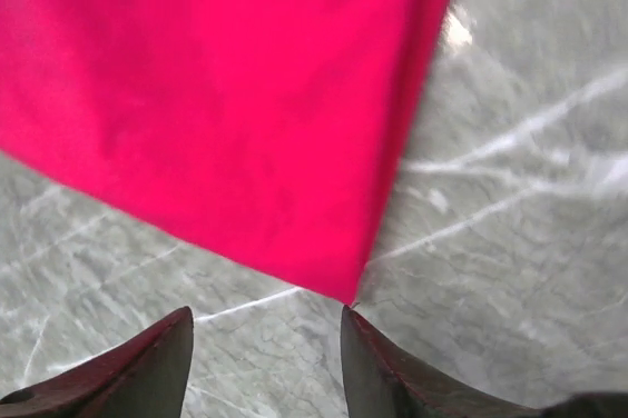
Input: What left-right shift would put the TCP in line with the crimson cloth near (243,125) in centimeters?
Output: 1.0 left
